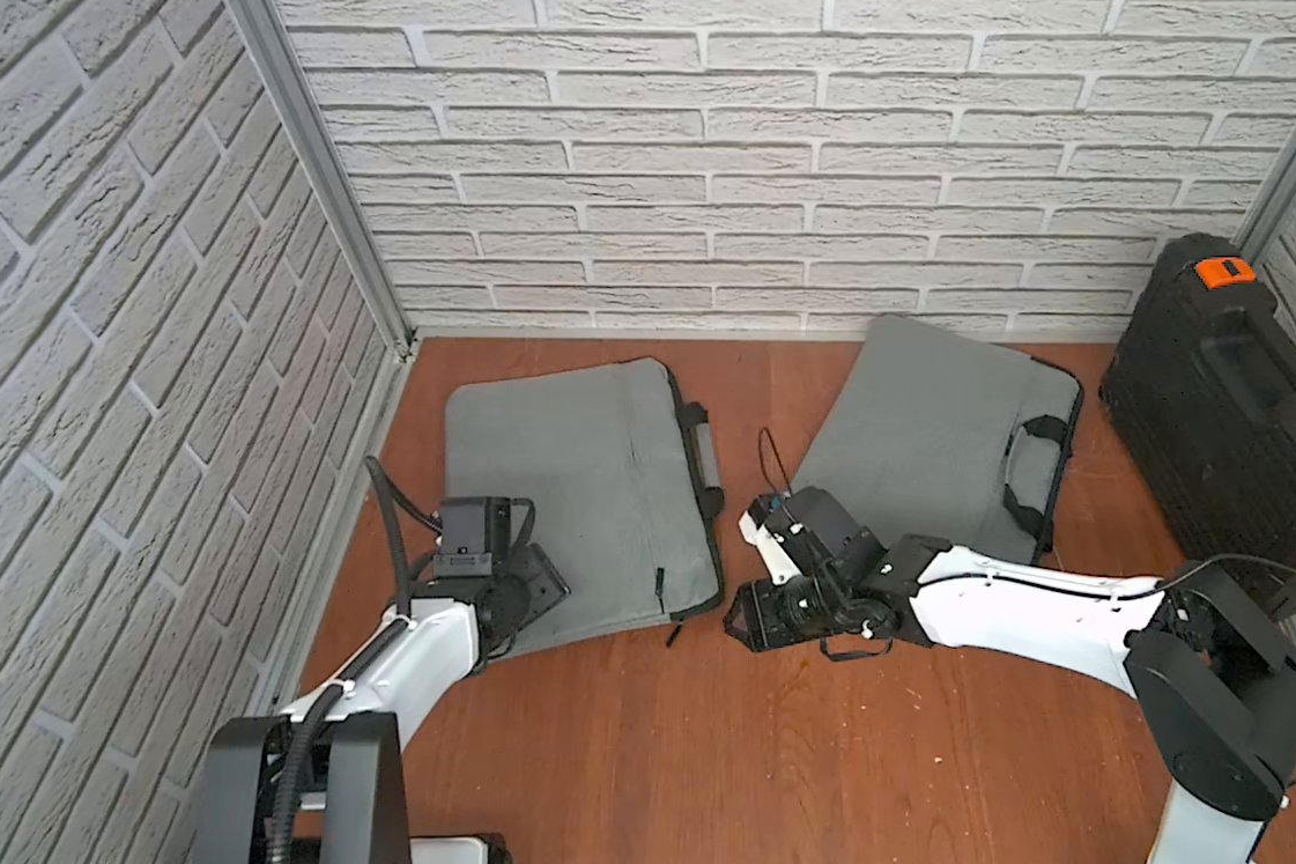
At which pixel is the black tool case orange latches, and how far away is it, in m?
(1253, 462), 0.855 m
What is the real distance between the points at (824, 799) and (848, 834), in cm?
3.8
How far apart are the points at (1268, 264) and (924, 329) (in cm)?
45.8
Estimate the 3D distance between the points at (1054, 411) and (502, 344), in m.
0.79
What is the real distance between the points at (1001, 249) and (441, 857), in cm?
96.8
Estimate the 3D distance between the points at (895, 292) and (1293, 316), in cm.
50.7
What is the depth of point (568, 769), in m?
0.85
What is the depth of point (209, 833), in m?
0.43
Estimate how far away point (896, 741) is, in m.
0.87
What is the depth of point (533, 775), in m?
0.84
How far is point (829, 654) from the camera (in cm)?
76.2
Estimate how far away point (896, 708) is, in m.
0.89
